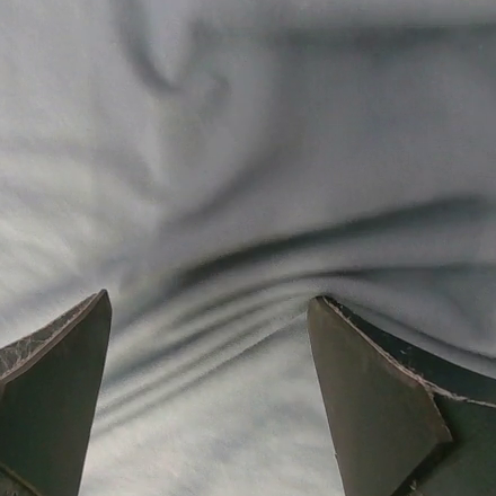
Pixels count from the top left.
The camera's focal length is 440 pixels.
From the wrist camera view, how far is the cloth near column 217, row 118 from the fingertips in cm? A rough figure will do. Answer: 6 cm
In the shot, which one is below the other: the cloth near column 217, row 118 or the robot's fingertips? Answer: the robot's fingertips
